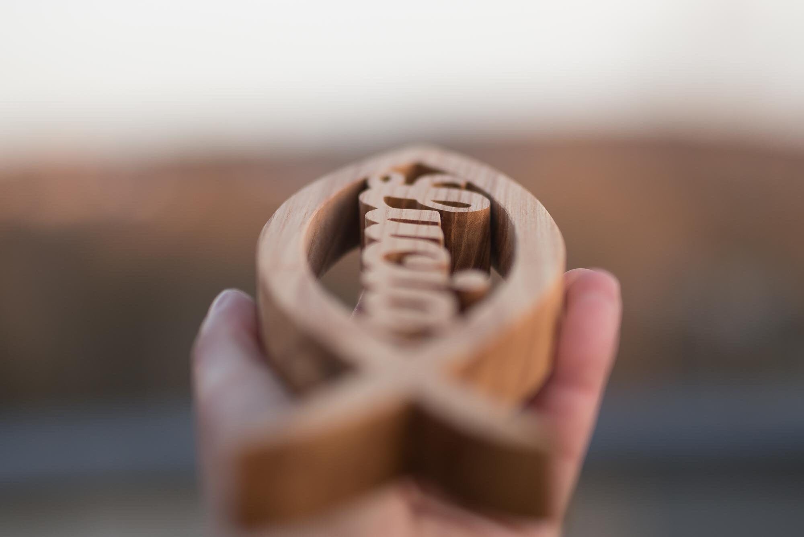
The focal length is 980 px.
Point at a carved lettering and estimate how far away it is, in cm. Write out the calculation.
Location: (422, 252)
Edge pixels: (411, 337), (431, 174)
Size in pixels = √((431 - 411)² + (337 - 174)²) = 164 px
Physical size ≈ 4.0 cm
Depth = focal length · physical size / size in pixels = 980 · 4.0 / 164 = 23.9 cm
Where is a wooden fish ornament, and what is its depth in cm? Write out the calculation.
Location: (404, 339)
Edge pixels: (353, 497), (462, 156)
Size in pixels = √((462 - 353)² + (497 - 156)²) = 358 px
Physical size ≈ 7.5 cm
Depth = focal length · physical size / size in pixels = 980 · 7.5 / 358 = 20.5 cm
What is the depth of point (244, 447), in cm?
17.4
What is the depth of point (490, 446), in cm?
17.8
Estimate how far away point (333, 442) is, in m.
0.178
